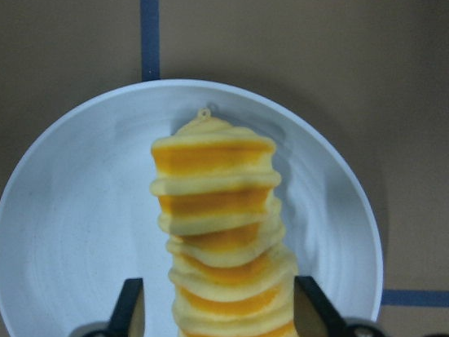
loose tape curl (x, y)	no loose tape curl in this image
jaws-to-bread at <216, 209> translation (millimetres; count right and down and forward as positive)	[+0, -34, +12]
